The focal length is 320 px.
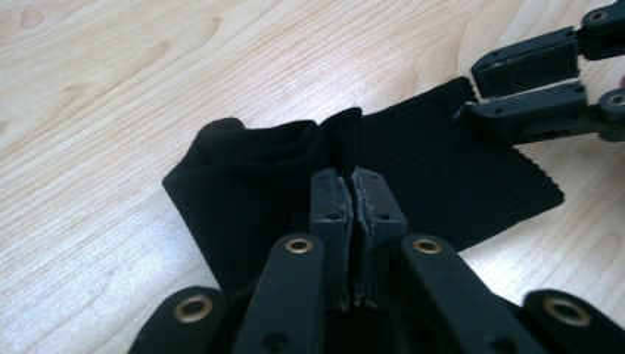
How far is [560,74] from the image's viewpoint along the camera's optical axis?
0.143 meters

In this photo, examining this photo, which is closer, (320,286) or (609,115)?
(320,286)

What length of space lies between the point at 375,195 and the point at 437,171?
62 mm

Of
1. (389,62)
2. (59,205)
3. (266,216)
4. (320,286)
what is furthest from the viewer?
(389,62)

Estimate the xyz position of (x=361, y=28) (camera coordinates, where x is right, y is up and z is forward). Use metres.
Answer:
(0.030, 0.091, 0.195)

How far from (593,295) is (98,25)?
0.278 m

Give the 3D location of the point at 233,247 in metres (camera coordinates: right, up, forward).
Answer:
(-0.026, -0.023, 0.105)

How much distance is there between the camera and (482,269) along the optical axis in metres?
0.137

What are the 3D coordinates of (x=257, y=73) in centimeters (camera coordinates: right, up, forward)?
(-3.0, 5.6, 17.2)

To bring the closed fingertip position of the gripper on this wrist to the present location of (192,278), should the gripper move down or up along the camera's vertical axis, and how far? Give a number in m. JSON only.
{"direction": "down", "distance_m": 0.031}

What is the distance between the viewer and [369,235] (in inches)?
3.15

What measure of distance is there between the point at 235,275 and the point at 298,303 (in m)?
0.051

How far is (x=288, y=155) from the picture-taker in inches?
4.42

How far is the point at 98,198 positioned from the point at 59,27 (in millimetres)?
108

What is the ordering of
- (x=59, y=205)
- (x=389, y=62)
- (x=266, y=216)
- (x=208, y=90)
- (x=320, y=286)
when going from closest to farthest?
(x=320, y=286), (x=266, y=216), (x=59, y=205), (x=208, y=90), (x=389, y=62)

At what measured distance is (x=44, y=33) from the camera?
0.170 metres

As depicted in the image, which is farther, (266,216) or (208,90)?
(208,90)

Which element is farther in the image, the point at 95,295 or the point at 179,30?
the point at 179,30

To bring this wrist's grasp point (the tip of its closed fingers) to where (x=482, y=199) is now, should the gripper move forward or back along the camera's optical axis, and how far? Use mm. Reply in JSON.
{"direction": "forward", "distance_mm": 18}

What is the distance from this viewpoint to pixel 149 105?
157 mm

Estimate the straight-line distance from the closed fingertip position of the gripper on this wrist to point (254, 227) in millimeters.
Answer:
31

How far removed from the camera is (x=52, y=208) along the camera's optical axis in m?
0.131

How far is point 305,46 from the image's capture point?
0.603 ft

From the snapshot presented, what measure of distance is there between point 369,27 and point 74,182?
0.581 ft

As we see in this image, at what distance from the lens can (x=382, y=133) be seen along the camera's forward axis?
0.506 ft

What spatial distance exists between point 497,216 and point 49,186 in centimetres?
18.7

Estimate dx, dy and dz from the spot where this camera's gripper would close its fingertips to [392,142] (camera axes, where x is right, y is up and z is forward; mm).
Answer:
(28, 24, 37)
